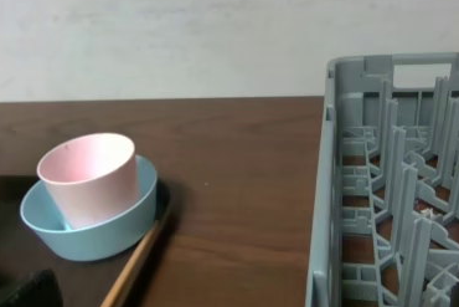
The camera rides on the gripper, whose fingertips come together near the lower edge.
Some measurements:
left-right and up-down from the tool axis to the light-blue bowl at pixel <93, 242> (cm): left: 12.7 / down: 12.8
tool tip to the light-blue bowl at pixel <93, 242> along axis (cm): 19.1
